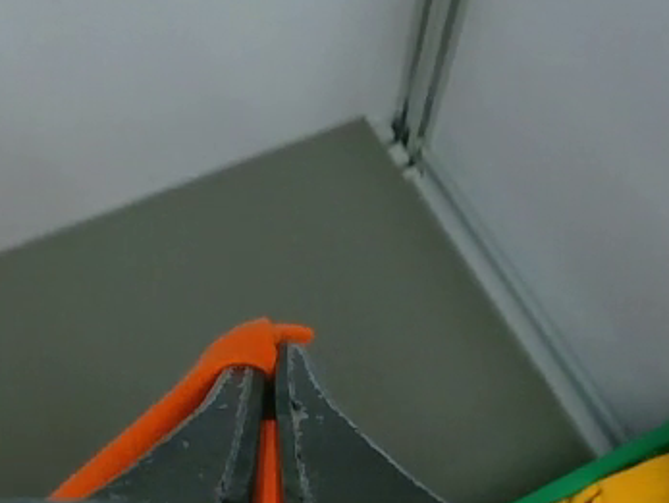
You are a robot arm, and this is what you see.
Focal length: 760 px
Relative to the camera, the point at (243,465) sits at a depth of 8.7 centimetres.
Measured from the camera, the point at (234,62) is 57.8 centimetres away.
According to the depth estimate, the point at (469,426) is 57.5 centimetres from the camera.
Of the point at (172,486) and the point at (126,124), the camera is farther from the point at (126,124).
